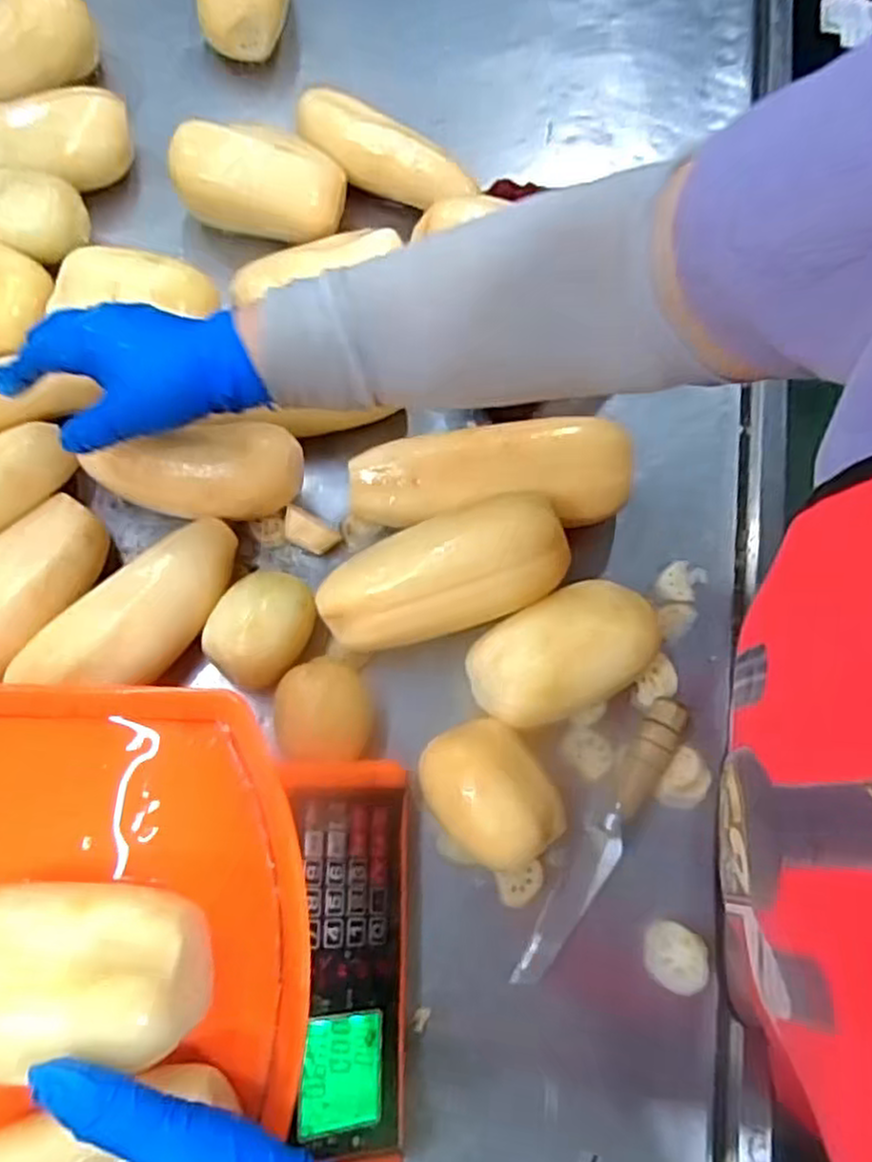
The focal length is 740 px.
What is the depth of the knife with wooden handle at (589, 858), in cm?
47.0
